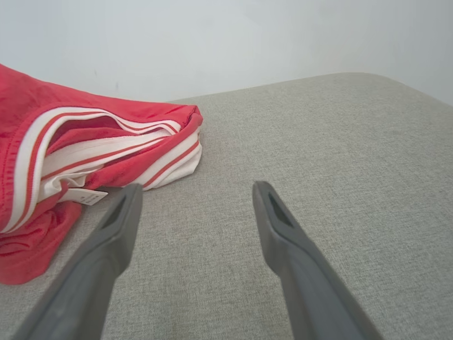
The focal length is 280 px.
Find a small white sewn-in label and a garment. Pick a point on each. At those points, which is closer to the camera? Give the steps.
Small white sewn-in label: at (85, 196), depth ≈ 22.6 cm
Garment: at (10, 140), depth ≈ 18.2 cm
Depths: 18.2 < 22.6
Closer: garment
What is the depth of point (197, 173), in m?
0.265
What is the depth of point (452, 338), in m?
0.142
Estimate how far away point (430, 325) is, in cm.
14.8
